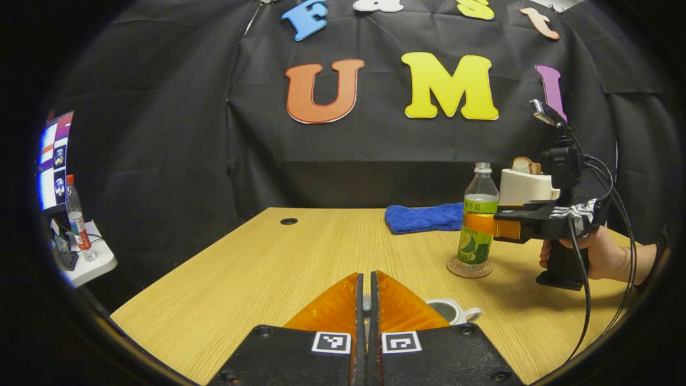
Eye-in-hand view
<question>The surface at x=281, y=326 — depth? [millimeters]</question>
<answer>221 mm</answer>
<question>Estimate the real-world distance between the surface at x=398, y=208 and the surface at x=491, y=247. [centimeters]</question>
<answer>32.8 cm</answer>
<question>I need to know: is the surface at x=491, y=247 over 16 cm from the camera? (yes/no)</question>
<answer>yes</answer>
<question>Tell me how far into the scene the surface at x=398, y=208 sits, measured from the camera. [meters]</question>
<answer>0.652 m</answer>
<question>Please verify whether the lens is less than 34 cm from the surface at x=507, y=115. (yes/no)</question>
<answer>no</answer>
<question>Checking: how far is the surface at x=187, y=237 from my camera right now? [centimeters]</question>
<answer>65.5 cm</answer>
